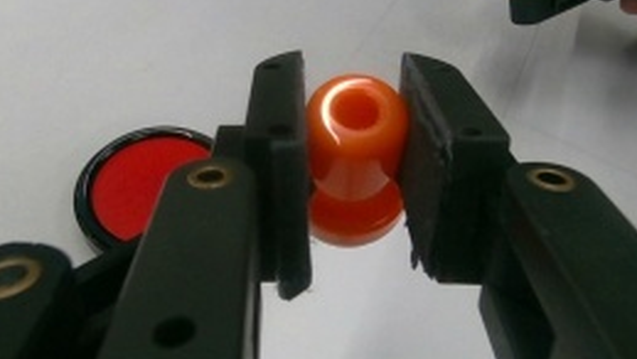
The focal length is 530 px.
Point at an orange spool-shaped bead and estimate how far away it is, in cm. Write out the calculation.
Location: (355, 106)
Opposite edges: (357, 74), (357, 244)
Span in the image = 244 - 74 = 170 px
Physical span ~ 3.4 cm
Depth = focal length * physical span / span in the image = 530 * 3.4 / 170 = 10.6 cm
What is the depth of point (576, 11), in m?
0.385
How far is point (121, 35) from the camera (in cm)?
29.4
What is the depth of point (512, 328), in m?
0.075
